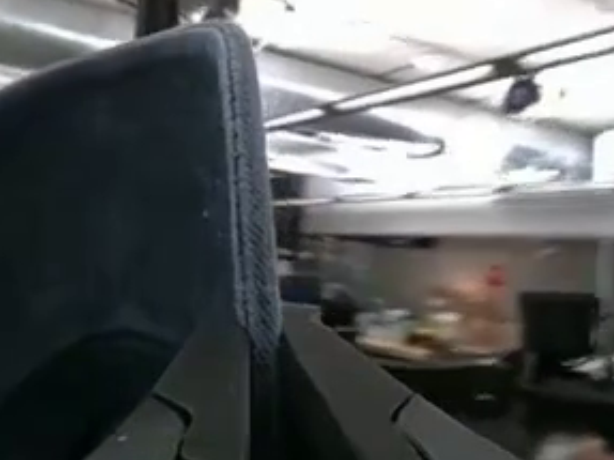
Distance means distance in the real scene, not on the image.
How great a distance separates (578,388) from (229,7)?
373.6 cm

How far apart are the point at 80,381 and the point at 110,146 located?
0.159 feet

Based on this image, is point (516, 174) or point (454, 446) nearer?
point (454, 446)

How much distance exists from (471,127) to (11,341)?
5.879 metres

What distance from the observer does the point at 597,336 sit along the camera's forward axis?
2.201ft

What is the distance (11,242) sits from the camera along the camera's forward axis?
0.463 feet

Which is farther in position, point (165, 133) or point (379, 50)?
point (379, 50)

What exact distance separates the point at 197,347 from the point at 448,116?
5.851 m

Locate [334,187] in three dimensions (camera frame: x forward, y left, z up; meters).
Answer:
(5.880, -0.202, 0.359)

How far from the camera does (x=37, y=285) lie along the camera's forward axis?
140 mm

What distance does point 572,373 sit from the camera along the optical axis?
26.67 inches

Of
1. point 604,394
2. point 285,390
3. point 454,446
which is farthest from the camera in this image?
point 604,394

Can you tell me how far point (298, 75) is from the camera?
5032 millimetres

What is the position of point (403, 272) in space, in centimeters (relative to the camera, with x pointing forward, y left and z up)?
(576.0, -73.4, -33.7)

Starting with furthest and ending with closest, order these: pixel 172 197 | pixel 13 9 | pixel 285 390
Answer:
1. pixel 13 9
2. pixel 172 197
3. pixel 285 390

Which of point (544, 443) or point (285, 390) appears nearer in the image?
point (285, 390)

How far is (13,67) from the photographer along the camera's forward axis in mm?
4539

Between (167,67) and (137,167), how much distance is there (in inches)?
0.81

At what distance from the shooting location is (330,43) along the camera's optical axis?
4.826 meters

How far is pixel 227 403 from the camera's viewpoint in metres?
0.073

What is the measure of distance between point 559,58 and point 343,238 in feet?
9.681

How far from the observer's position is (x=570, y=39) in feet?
9.967

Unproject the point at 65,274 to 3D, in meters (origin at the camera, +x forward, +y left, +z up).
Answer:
(0.138, 0.050, -0.009)
